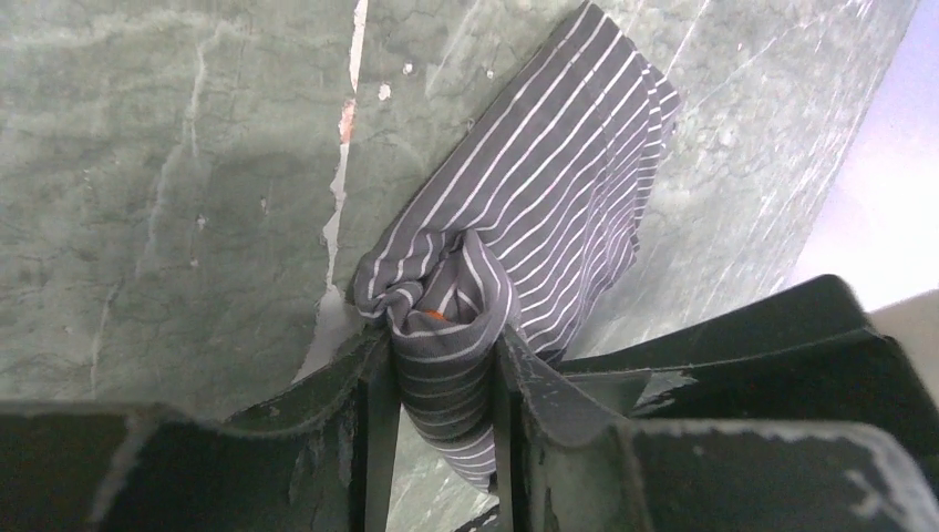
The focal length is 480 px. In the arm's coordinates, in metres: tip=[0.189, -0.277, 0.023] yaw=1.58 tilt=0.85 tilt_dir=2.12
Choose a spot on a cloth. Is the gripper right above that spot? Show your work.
Cloth: pixel (506, 246)
Spot straight below the gripper: (422, 308)
Offset right in the image ≈ 0.023 m
Offset up in the image ≈ 0.020 m
Image right, in the arm's axes = (cos(yaw), sin(yaw)) = (cos(1.58), sin(1.58)) = (-0.009, 1.000)
Image up, in the arm's axes = (-sin(yaw), cos(yaw)) = (-1.000, -0.009)
Move = offset right × image right + offset up × image up = 0.023 × (-0.009, 1.000) + 0.020 × (-1.000, -0.009) = (-0.020, 0.023) m
Target = tip + move = (0.189, -0.277) + (-0.020, 0.023) = (0.169, -0.254) m
Length of the move = √((-0.020)² + 0.023²) = 0.030 m
Lined up (within 0.02 m)? 0.030 ≥ 0.02, so no
